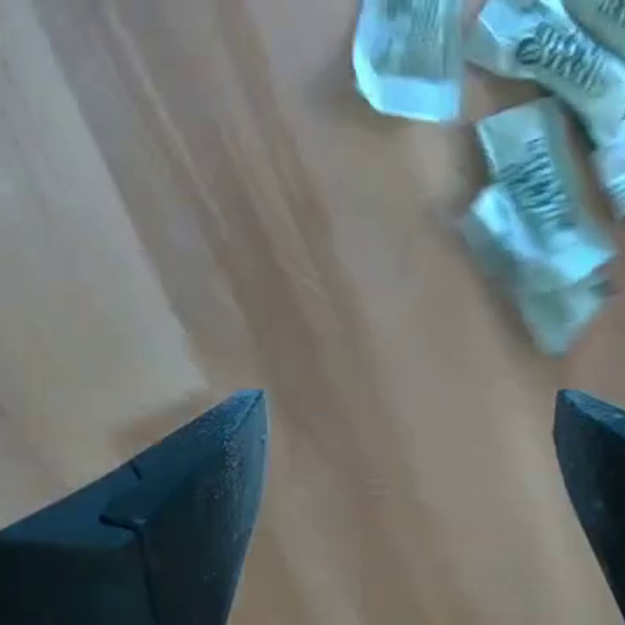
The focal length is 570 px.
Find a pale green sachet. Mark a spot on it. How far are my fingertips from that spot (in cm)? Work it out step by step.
Where the fingertips would meet: pixel (419, 410), depth ≈ 10.9 cm
Pale green sachet: pixel (408, 61), depth ≈ 16.9 cm
Ahead = object depth - fingertip depth = 16.9 - 10.9 = 6.0 cm
Right of the fingertips ≈ 0.3 cm
Down from the fingertips ≈ -9.4 cm
Total distance = √(ahead² + right² + down²) = √(6.0² + 0.3² + (-9.4)²) = 11.2 cm
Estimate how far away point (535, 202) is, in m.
0.18
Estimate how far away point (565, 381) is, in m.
0.20
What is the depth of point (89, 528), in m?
0.06
